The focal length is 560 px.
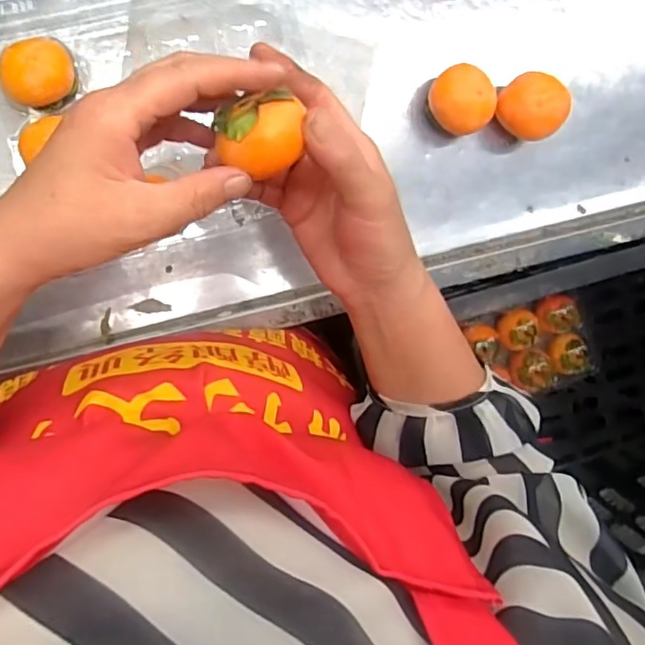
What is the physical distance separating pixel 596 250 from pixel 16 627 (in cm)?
46.4

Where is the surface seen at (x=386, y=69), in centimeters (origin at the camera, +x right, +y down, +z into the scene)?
(5.3, -21.2, 44.2)

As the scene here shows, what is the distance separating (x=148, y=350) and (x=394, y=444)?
0.16 metres

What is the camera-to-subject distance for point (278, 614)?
7.90 inches

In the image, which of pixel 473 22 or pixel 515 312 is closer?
pixel 473 22

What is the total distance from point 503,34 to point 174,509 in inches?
17.53

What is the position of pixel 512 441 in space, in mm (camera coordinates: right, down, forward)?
(109, 65, 352)

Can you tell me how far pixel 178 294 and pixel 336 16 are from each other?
259mm

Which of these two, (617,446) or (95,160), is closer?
(95,160)

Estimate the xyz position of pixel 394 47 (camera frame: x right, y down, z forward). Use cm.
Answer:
(6.0, -23.0, 43.8)

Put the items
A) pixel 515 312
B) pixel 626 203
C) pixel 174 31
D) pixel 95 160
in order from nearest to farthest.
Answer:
pixel 95 160, pixel 174 31, pixel 626 203, pixel 515 312

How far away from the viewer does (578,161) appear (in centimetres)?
49.0

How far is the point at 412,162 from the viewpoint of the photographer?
460mm

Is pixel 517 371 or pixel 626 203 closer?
pixel 626 203

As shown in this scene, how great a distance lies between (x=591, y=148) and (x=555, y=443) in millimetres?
427

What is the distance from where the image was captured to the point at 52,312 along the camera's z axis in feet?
1.42

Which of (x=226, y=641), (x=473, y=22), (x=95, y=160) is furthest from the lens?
(x=473, y=22)

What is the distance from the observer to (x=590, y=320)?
77.2cm

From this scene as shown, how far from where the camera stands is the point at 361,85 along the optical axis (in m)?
0.44

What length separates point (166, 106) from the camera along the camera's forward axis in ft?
0.74

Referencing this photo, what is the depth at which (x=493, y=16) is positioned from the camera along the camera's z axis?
448 millimetres

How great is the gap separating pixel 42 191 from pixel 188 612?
0.17 metres

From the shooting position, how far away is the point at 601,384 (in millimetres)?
790
